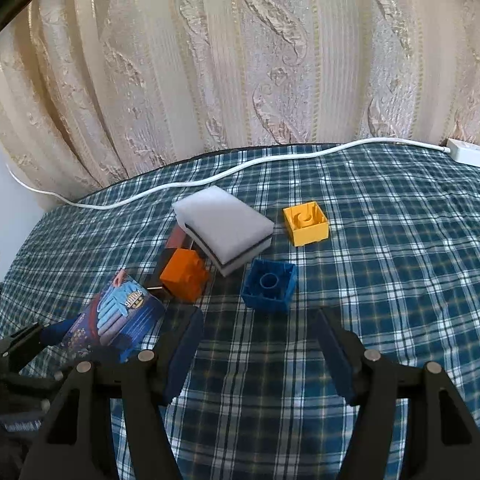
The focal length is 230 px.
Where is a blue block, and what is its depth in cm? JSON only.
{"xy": [270, 285], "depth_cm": 15.9}
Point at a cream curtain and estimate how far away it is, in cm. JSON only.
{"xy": [263, 74], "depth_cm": 24.2}
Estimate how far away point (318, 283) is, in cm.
16.8
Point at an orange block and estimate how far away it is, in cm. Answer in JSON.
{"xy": [185, 275], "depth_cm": 16.3}
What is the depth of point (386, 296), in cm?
14.7
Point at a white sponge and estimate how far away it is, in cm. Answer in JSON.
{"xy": [223, 228], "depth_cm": 17.9}
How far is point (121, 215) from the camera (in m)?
0.30
